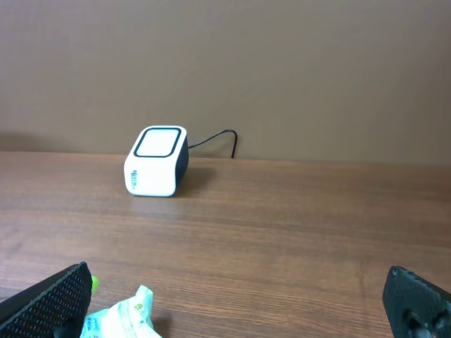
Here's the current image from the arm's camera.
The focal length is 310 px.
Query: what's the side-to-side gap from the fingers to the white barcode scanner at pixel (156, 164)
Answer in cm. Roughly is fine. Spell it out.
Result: left thirteen centimetres
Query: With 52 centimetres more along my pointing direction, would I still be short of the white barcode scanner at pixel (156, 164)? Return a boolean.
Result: false
